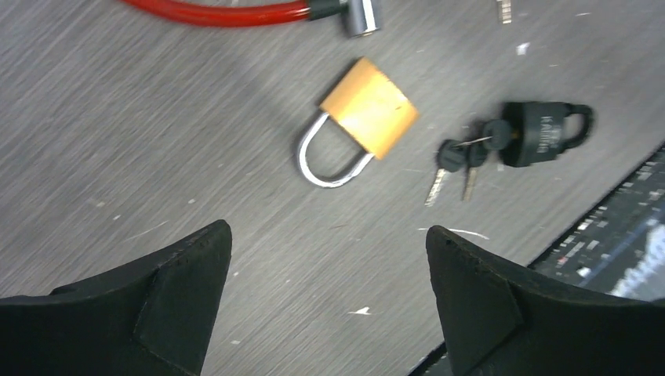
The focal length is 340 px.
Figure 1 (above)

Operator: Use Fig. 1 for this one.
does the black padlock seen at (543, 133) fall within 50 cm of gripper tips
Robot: yes
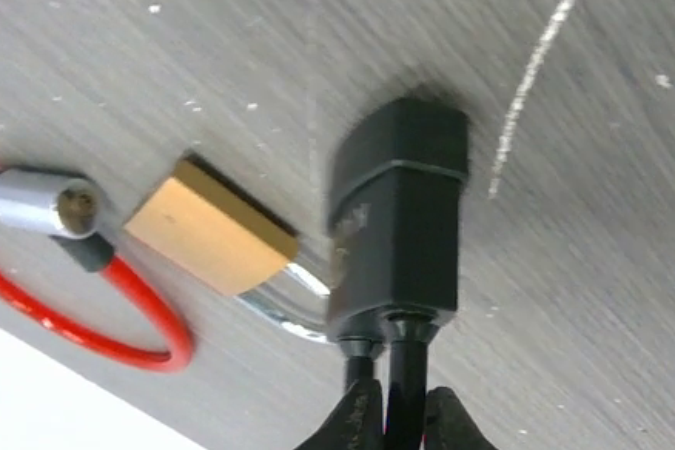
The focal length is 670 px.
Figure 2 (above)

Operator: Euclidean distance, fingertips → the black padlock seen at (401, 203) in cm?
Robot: Right now, the black padlock seen at (401, 203) is 4.2 cm from the gripper tips.
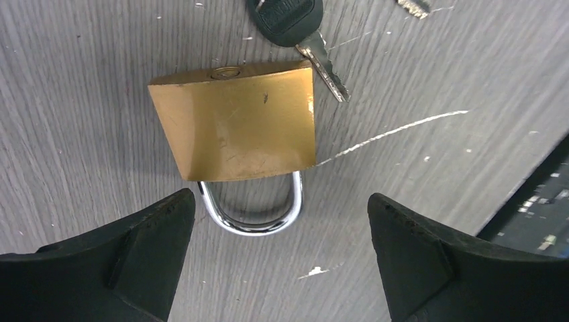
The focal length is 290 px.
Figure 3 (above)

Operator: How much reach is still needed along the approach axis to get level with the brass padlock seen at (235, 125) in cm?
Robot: To be level with the brass padlock seen at (235, 125), the gripper must still advance 0.8 cm.
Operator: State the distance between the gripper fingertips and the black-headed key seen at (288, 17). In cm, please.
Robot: Right now, the black-headed key seen at (288, 17) is 8.3 cm from the gripper tips.
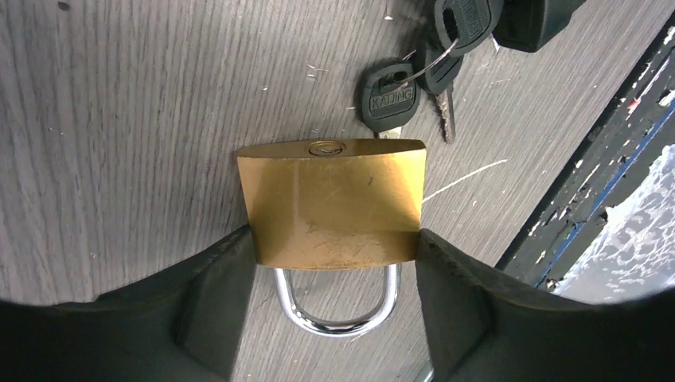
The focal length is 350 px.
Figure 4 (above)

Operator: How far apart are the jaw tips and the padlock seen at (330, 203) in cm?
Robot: From the fingertips, the distance to the padlock seen at (330, 203) comes to 3.2 cm.
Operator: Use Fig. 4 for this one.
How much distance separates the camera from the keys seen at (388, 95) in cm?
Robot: The camera sees the keys seen at (388, 95) at a depth of 13.1 cm.
